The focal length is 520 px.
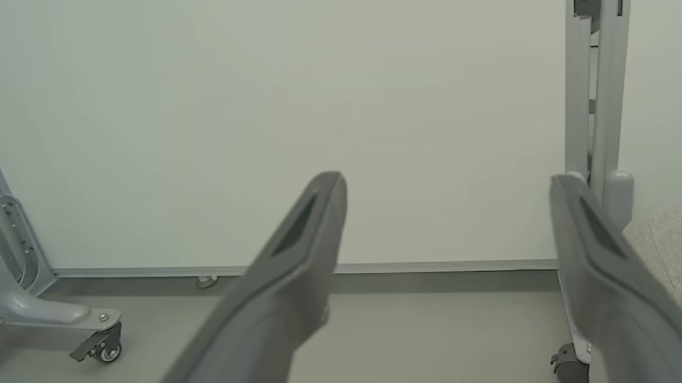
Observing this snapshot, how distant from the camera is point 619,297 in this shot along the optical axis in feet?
0.244

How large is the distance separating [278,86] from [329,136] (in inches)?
4.17

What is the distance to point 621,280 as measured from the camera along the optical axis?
7.6cm

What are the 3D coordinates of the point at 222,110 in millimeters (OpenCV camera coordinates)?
(-178, -125, 818)

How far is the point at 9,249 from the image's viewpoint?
3.247 feet

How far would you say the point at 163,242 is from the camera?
3.195 ft

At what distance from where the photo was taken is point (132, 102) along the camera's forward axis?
0.851 meters

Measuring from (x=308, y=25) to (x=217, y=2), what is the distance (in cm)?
13.3

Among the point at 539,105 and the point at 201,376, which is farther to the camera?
the point at 539,105

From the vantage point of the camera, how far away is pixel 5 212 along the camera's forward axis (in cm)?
100.1

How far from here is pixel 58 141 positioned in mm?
922

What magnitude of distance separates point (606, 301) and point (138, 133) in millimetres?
884

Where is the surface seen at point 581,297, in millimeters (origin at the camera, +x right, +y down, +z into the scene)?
(41, 18, 83)

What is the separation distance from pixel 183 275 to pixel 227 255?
10.5 centimetres

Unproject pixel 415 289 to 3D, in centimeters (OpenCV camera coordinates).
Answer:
(13.4, 17.4, 92.1)

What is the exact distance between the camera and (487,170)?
0.753 meters

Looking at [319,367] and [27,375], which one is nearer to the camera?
[319,367]

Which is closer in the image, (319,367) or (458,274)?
(319,367)

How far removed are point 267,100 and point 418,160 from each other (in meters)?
0.244

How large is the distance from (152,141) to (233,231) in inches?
7.73

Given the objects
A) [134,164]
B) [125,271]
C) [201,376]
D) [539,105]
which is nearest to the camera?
[201,376]

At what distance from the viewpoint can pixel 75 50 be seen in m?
0.832

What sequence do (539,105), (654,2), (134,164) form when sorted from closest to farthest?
(654,2) < (539,105) < (134,164)
